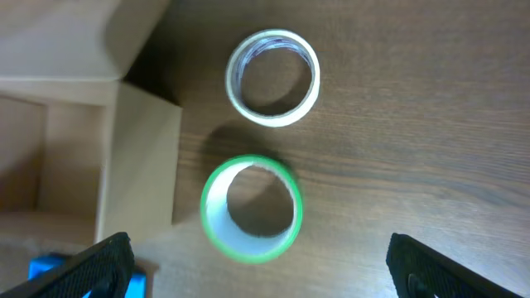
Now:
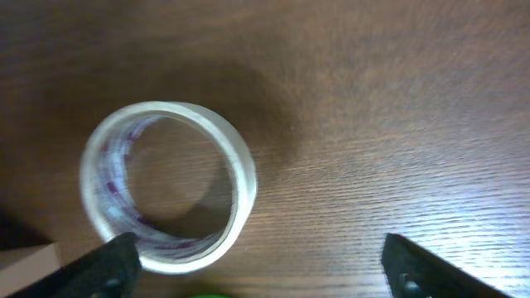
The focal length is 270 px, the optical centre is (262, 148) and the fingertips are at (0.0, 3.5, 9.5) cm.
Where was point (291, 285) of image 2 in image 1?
[322, 159]
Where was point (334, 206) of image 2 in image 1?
[360, 114]
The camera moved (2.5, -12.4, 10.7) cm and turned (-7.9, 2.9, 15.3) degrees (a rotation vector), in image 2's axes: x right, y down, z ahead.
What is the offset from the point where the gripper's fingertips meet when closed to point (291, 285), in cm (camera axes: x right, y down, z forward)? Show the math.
In image 1: (322, 159)
Lens distortion: small
Corrected for the turn = (322, 159) rotated by (7.9, -2.9, -15.3) degrees = (304, 108)
Shift in y = 108 - 285 = -177 px
Pixels from centre = 108 - 148 = -40 px
Depth = (focal length * move down - pixels from centre * move ahead) / shift = (270 * (-12.4) - (-40) * 10.7) / (-177) = (-3348 - (-428)) / (-177) = -2920 / (-177) = 16.5 cm
Right of the camera = (x - centre x) * depth / focal length = (291 - 262) * 16.5 / 270 = 1.8 cm
Down from the camera = (y - centre y) * depth / focal length = (285 - 148) * 16.5 / 270 = 8.4 cm
Offset = (right, down, depth) - fingertips = (1.8, 8.4, 16.5) - (0.0, 3.5, 9.5) = (1.8, 4.9, 7.0) cm
Between the fingers? no
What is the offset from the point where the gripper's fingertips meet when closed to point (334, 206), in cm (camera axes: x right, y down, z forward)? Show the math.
In image 1: (360, 114)
Lens distortion: small
Corrected for the turn = (360, 114) rotated by (7.9, -2.9, -15.3) degrees = (330, 53)
Shift in y = 53 - 206 = -153 px
Pixels from centre = 53 - 148 = -95 px
Depth = (focal length * move down - pixels from centre * move ahead) / shift = (270 * (-12.4) - (-95) * 10.7) / (-153) = (-3348 - (-1016.5)) / (-153) = -2331.5 / (-153) = 15.2 cm
Right of the camera = (x - centre x) * depth / focal length = (334 - 262) * 15.2 / 270 = 4.1 cm
Down from the camera = (y - centre y) * depth / focal length = (206 - 148) * 15.2 / 270 = 3.3 cm
Offset = (right, down, depth) - fingertips = (4.1, 3.3, 15.2) - (0.0, 3.5, 9.5) = (4.1, -0.2, 5.7) cm
Between the fingers? no
